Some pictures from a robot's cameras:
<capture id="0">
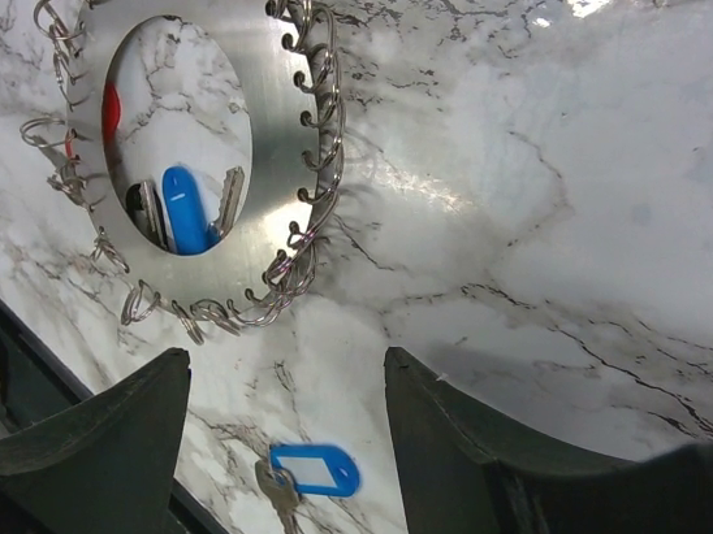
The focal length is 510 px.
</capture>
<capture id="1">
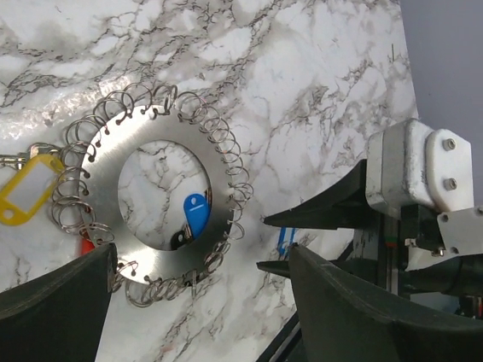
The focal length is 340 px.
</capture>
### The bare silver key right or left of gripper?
left

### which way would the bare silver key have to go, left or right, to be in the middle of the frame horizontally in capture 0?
right

